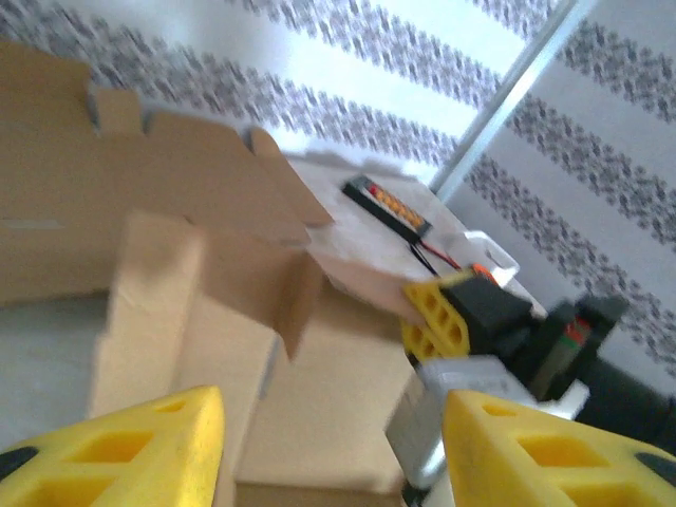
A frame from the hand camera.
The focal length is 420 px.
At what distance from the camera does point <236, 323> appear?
~23.1 cm
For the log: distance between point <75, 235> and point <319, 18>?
~40.1 cm
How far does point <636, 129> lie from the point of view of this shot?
~63.6 cm
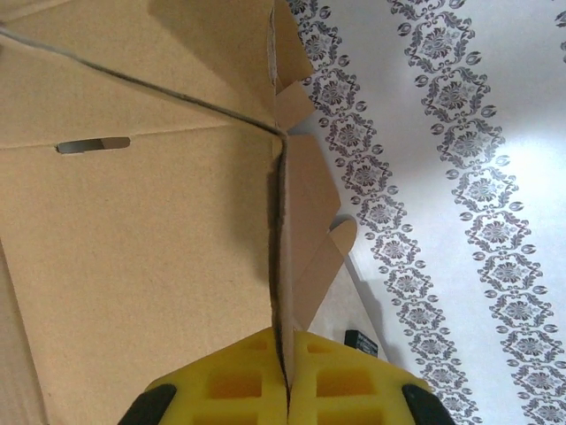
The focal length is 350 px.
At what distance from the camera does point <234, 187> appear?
~11.2 cm
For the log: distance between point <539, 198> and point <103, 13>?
~45.4 cm
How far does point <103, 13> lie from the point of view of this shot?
~11.6 cm
